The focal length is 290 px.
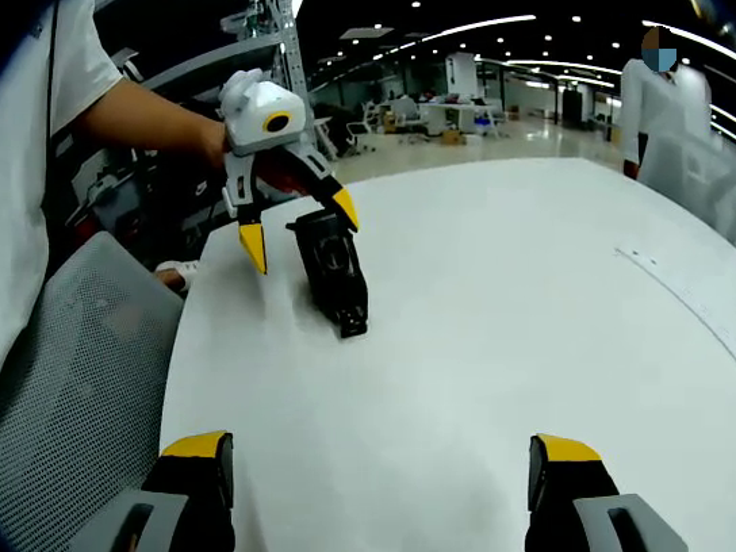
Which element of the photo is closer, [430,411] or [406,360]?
[430,411]

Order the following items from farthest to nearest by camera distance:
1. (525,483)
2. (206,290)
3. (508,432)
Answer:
(206,290) → (508,432) → (525,483)

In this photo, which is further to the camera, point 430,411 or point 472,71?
point 472,71

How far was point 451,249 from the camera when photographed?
1.046ft

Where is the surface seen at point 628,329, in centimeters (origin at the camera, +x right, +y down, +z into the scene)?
(24.2, 4.5, 18.1)

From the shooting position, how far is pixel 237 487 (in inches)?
5.45

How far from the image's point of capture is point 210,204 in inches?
38.80

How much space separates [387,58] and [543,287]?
5893mm

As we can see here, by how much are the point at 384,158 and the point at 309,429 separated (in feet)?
12.665

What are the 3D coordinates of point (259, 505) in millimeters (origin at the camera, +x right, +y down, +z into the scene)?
(-72, 143, 129)

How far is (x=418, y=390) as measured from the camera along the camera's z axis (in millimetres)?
186

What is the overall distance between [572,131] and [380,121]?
3.768m

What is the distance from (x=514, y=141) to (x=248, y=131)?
4624 mm

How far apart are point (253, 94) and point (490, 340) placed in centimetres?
30.8

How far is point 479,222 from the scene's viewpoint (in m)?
0.363

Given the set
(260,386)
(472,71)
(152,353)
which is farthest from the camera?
(472,71)

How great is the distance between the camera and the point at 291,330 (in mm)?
253

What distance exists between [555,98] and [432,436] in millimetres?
6396

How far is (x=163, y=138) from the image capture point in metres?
0.267

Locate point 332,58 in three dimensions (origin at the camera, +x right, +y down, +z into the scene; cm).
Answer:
(-73.9, -415.6, 429.7)

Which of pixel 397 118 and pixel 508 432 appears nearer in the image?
pixel 508 432

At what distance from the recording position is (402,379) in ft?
0.643

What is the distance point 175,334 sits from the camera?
30.5 cm
